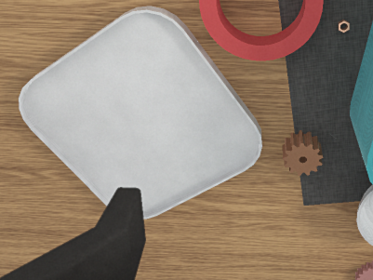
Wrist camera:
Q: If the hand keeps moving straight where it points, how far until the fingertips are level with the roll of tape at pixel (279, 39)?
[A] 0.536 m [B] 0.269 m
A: [B] 0.269 m
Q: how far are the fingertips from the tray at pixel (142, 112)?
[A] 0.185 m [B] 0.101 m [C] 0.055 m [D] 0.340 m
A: [D] 0.340 m
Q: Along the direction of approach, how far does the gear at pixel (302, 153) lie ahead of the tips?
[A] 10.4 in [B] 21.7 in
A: [A] 10.4 in
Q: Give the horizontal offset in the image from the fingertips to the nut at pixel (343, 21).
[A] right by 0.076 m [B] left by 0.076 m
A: [A] right by 0.076 m
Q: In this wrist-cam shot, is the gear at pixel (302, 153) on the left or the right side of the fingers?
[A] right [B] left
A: [A] right
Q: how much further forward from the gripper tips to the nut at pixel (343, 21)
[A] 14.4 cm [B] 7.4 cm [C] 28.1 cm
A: [C] 28.1 cm
